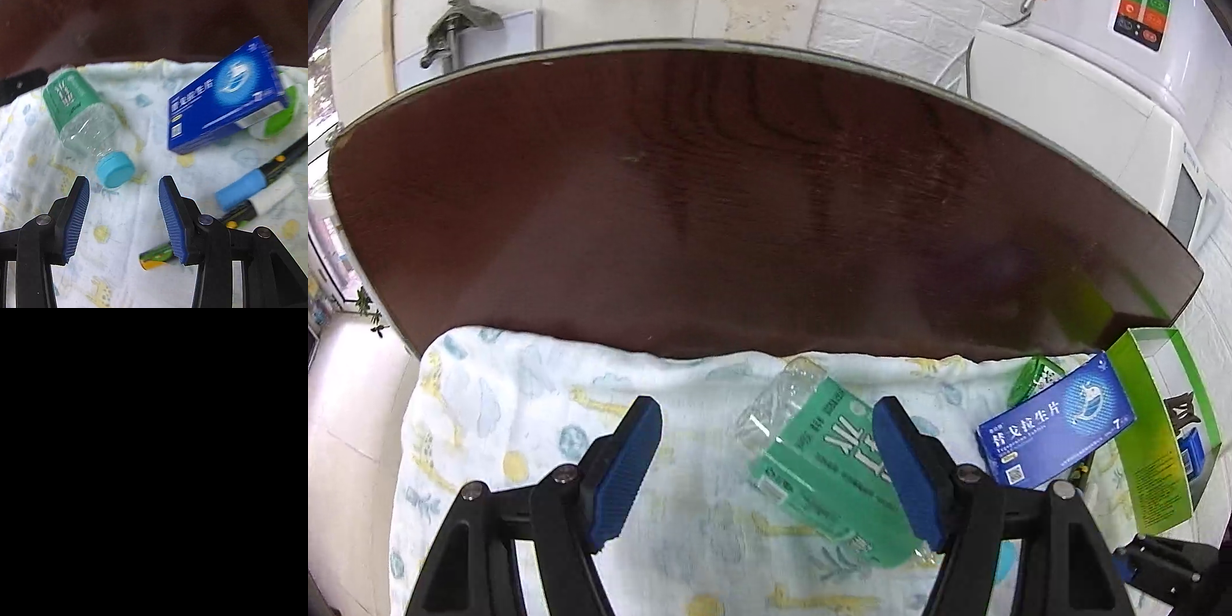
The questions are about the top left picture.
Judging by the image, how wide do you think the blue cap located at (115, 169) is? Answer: About 2.9 cm
